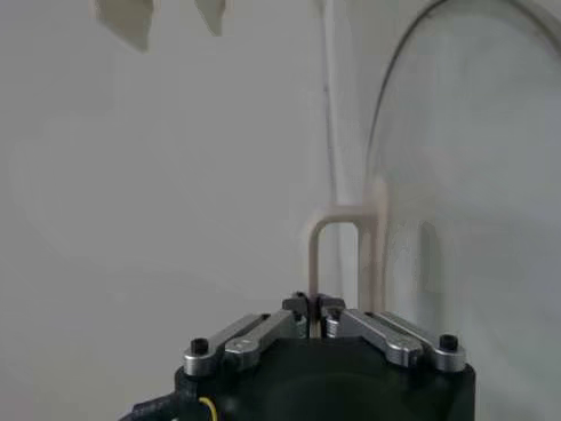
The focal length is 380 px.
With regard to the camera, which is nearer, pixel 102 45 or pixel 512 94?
pixel 512 94

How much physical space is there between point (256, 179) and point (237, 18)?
0.768 feet

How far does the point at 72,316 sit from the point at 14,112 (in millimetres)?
320

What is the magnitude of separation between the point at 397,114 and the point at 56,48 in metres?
0.52

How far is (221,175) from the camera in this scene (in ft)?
1.90

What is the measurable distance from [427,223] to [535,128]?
0.353 feet

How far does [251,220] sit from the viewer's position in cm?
58.8

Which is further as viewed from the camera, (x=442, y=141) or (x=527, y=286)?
(x=442, y=141)

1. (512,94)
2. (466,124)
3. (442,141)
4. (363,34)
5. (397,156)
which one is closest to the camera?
(512,94)

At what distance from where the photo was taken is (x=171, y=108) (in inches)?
22.21

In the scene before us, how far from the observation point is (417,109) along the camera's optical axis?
226 millimetres

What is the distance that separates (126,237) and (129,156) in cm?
12.5

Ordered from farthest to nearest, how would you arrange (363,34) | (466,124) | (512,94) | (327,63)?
(327,63) → (363,34) → (466,124) → (512,94)

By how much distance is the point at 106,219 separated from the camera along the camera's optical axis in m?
0.58

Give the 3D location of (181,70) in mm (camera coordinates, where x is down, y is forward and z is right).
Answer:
(-206, 558, -146)

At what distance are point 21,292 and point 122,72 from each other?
14.82 inches

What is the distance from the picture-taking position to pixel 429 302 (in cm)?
23.8

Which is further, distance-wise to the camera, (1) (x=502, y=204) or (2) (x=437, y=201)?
(2) (x=437, y=201)

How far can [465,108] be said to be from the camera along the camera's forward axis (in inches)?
6.83

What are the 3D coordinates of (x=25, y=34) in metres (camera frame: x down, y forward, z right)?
(-0.250, 0.545, -0.364)

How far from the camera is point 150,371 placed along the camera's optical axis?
2.026ft

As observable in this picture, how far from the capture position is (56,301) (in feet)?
1.97

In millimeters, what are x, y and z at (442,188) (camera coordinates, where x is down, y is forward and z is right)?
(-12, 203, 89)
